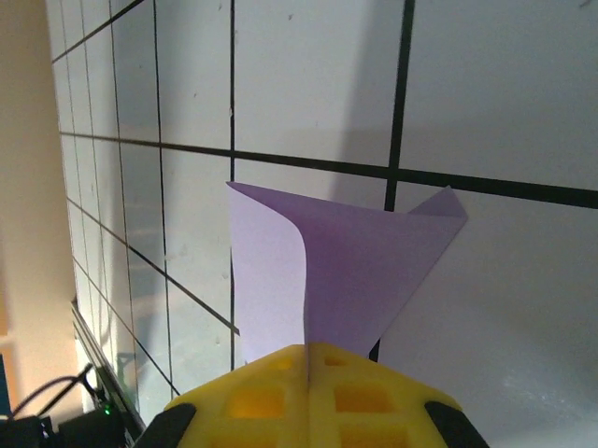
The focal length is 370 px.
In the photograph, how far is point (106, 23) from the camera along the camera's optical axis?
0.33 metres

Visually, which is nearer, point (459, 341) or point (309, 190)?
point (459, 341)

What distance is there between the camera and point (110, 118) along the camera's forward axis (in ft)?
1.15

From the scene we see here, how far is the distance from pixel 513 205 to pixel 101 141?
0.40 meters

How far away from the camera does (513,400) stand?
0.10m

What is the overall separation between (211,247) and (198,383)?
0.11m

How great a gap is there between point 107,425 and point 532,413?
484mm

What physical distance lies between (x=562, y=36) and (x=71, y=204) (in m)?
0.63

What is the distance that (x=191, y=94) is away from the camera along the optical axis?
0.719ft

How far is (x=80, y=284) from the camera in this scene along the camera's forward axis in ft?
1.93

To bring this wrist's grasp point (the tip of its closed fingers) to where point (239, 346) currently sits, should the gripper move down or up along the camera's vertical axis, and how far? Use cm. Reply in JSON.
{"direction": "down", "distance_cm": 3.4}

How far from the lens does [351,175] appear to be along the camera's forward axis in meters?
0.13

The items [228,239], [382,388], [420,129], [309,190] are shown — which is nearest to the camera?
[382,388]

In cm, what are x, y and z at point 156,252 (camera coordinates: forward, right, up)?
(30.0, -11.6, -2.0)

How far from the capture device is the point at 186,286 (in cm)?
26.1

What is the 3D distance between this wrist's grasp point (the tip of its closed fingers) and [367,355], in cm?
5.2

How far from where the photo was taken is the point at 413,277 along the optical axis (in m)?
0.12

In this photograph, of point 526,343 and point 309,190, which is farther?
point 309,190

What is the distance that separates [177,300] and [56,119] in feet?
1.66

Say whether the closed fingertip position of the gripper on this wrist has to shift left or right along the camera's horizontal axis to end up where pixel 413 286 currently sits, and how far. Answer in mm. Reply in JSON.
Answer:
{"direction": "right", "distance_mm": 35}

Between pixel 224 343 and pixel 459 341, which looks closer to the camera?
pixel 459 341

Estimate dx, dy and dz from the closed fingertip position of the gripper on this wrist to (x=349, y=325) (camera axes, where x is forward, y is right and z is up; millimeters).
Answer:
(35, 16, 1)

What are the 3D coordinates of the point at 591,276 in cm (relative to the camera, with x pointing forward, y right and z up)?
(8.3, 6.7, -1.1)

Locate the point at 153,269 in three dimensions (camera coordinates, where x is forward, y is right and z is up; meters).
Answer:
(0.309, -0.122, -0.035)

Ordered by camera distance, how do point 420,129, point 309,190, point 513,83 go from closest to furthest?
point 513,83 < point 420,129 < point 309,190

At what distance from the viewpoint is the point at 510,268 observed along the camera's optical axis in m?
0.10

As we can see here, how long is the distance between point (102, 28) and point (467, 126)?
363 mm
